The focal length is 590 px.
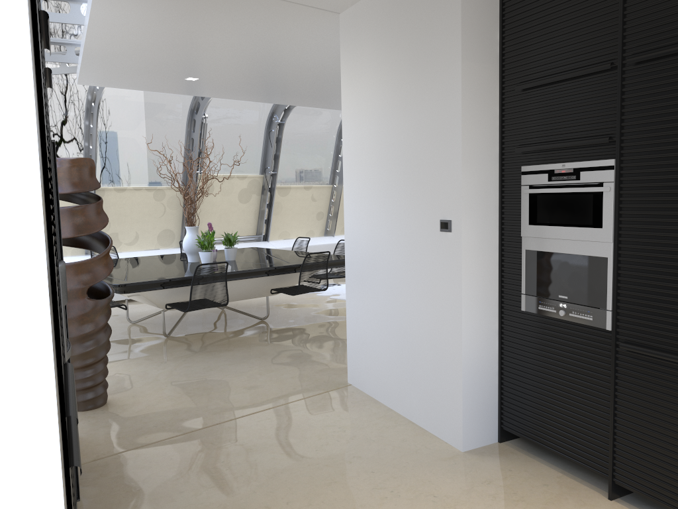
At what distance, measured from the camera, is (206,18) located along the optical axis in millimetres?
4526

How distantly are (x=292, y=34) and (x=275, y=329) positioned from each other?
3293 mm

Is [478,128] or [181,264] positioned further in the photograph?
[181,264]

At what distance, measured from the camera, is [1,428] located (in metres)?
1.02

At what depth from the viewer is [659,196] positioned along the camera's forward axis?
256 centimetres

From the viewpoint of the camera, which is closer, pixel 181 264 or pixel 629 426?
pixel 629 426

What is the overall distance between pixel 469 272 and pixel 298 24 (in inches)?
103

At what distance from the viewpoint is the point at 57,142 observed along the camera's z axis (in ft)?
26.6

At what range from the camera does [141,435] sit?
381cm

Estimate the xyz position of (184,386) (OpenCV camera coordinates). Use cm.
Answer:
(-126, 108, 478)

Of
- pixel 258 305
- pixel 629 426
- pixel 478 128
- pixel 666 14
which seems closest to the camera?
pixel 666 14

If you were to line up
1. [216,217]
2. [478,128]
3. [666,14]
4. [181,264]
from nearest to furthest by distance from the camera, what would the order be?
[666,14] → [478,128] → [181,264] → [216,217]

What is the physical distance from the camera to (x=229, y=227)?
10296 millimetres

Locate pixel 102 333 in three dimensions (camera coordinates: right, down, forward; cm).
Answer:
(-173, 58, 431)

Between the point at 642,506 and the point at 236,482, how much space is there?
203 centimetres

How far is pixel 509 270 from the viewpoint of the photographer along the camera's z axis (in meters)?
3.40

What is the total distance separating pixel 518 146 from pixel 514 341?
43.9 inches

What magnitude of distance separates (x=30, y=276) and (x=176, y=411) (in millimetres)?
3444

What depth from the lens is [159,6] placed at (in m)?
4.23

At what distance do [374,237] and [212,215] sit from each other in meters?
6.27

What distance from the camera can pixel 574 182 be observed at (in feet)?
9.62

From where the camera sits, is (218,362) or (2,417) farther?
(218,362)

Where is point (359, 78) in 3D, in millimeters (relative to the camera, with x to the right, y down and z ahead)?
(152, -1282, 4283)
